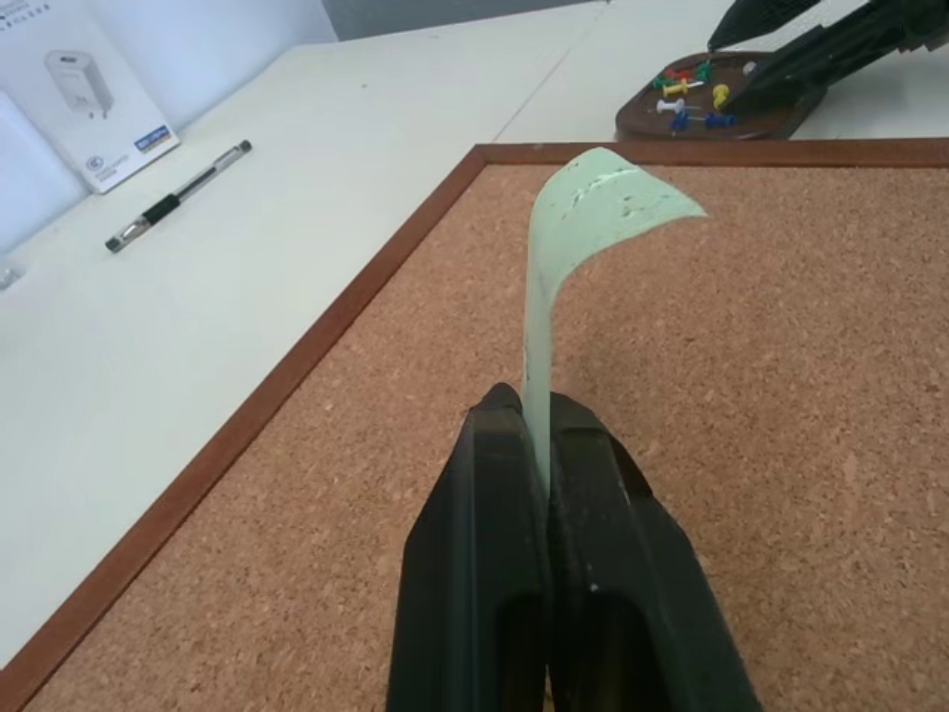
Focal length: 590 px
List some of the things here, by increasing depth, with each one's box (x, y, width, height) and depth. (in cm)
cork board: [27, 166, 922, 546], 17.6 cm
push pin: [704, 113, 31, 16], 27.3 cm
push pin: [712, 85, 18, 25], 28.3 cm
brown wooden tray: [615, 52, 211, 89], 29.8 cm
black pen: [105, 139, 147, 115], 43.5 cm
white box: [0, 0, 179, 193], 46.2 cm

